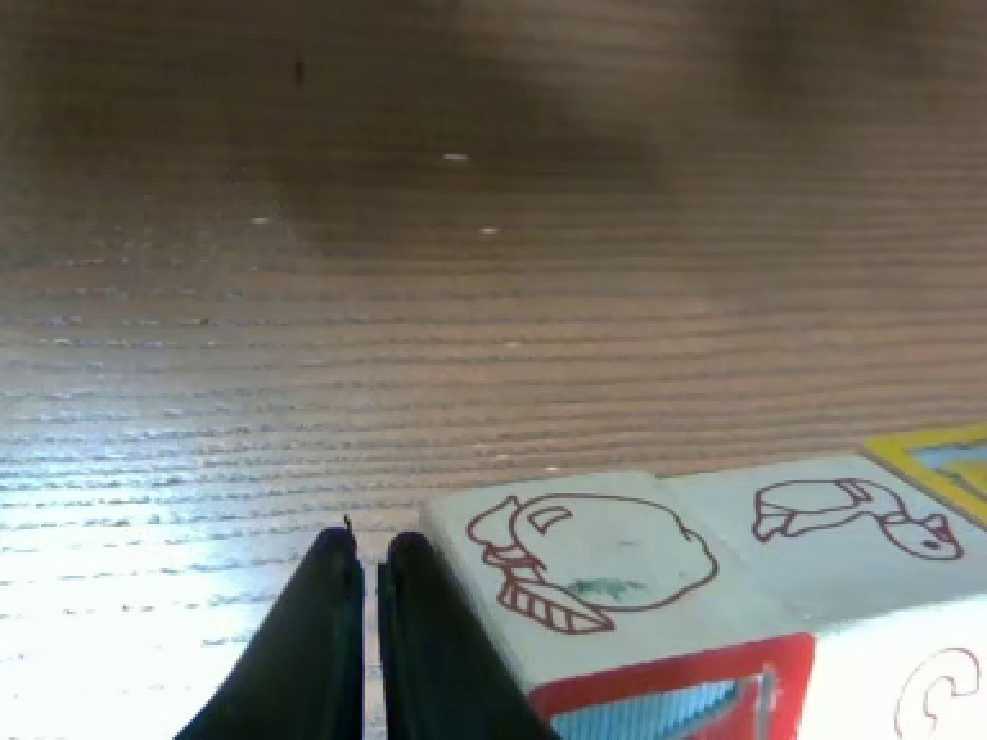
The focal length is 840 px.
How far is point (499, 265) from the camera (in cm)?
18.6
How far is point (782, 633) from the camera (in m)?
0.08
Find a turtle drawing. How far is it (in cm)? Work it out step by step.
Position in the image: (595, 556)
Edge pixels: (487, 563), (715, 563)
Size in the image = 715 - 487 = 228 px
Real size ≈ 2.4 cm
Distance = focal length * real size / size in the image = 840 * 2.4 / 228 = 8.8 cm
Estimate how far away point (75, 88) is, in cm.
15.6
